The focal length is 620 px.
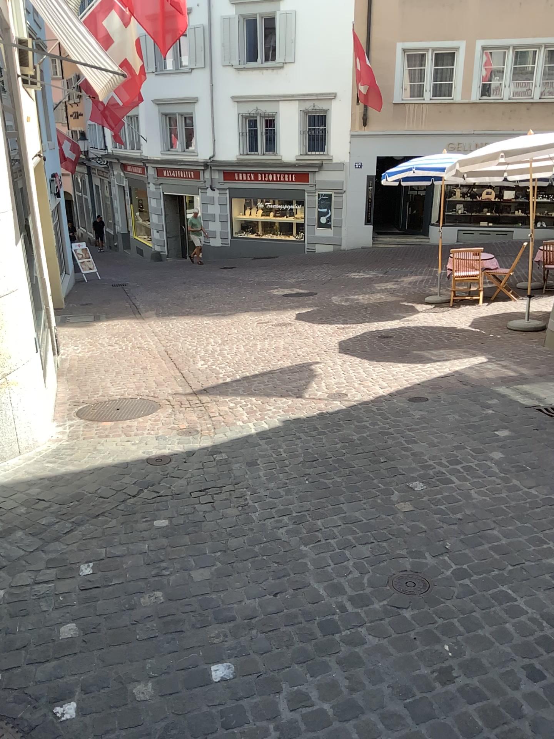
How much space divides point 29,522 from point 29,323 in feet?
5.01

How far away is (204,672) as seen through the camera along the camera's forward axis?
2.24m

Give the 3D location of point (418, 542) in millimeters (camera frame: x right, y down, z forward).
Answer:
(681, 852, 2988)

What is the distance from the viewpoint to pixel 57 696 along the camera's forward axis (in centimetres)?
217

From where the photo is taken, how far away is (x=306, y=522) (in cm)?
325

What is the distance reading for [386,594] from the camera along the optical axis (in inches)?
103

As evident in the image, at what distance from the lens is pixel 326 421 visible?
473 centimetres

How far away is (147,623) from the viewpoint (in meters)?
2.52

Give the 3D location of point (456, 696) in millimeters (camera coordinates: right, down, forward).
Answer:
(594, 1097, 2055)

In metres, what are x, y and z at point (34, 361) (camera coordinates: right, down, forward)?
(-1.72, -0.05, 4.35)

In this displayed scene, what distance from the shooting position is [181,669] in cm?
226

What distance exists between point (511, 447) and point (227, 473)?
73.4 inches

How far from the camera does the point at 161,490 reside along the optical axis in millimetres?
3689

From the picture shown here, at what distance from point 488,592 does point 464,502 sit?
32.8 inches

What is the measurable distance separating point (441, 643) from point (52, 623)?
5.14 feet

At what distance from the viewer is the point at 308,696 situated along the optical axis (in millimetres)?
2102

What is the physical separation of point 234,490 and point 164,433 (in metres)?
1.17

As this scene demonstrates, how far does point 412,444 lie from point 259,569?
174 cm

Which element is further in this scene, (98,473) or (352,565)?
(98,473)
